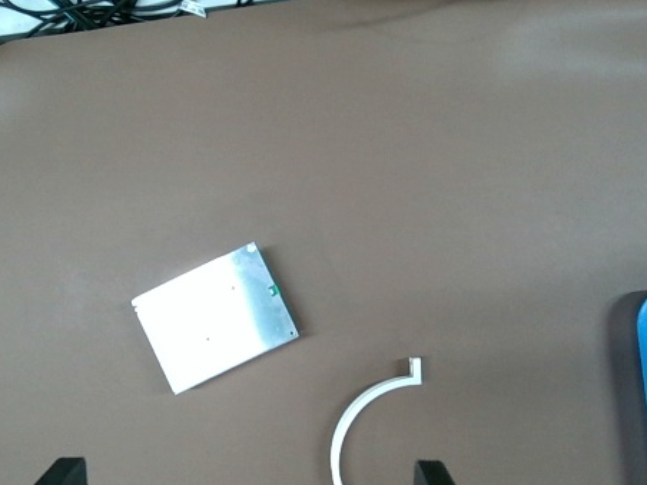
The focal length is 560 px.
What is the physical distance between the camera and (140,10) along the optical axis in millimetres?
584

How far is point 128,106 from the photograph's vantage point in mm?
570

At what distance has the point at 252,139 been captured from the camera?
0.57 m

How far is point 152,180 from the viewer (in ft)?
1.84

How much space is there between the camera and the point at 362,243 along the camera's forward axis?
1.841 ft

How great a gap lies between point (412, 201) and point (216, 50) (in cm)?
25.4

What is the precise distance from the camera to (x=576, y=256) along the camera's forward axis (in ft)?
1.86

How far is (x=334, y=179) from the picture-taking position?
0.57m

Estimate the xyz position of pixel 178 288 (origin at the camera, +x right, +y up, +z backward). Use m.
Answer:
(-0.136, -0.043, -0.511)

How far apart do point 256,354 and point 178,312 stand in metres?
0.08

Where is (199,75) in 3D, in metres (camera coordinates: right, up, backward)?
(-0.128, 0.172, -0.576)

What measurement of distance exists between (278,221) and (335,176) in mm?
73

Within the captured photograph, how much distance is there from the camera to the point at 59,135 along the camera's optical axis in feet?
1.85

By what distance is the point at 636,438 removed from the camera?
21.59 inches

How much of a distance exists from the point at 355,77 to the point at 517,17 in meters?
0.17

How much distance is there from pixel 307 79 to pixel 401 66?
9.7 centimetres

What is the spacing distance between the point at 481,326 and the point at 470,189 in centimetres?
13.7

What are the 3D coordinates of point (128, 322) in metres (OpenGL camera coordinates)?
(-0.198, -0.081, -0.545)

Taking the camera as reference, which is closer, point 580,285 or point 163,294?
point 163,294

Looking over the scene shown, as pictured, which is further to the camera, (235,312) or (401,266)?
(401,266)
